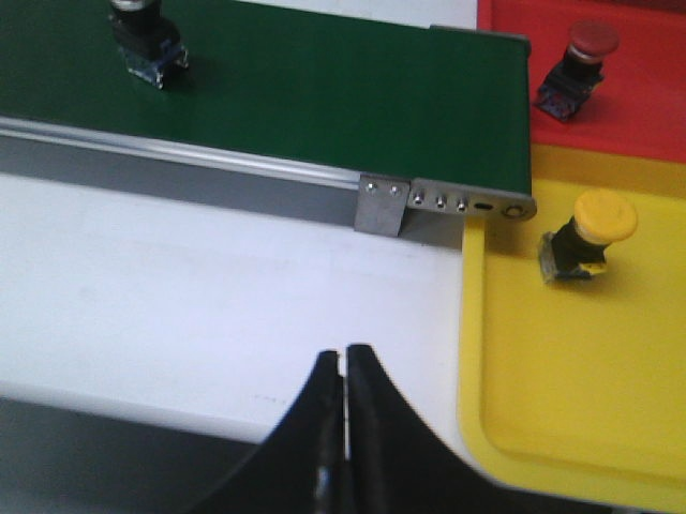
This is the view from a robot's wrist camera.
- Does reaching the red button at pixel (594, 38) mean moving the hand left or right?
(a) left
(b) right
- b
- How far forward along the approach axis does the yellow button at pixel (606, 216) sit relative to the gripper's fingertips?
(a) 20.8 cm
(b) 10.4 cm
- a
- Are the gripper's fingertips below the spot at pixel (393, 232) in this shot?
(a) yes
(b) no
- a
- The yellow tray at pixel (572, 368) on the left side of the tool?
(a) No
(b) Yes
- a
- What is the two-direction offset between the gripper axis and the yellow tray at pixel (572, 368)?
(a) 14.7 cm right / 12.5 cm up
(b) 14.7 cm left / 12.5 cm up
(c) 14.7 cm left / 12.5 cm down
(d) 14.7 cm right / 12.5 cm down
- d
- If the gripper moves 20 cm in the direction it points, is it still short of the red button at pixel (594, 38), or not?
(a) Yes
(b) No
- a
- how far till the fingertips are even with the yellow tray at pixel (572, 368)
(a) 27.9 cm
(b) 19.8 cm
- b
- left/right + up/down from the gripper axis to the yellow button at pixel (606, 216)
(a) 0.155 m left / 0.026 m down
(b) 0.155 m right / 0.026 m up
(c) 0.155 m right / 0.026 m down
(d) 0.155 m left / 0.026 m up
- c
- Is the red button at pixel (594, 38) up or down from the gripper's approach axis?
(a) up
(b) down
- a
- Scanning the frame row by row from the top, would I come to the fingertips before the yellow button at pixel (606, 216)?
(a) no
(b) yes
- a
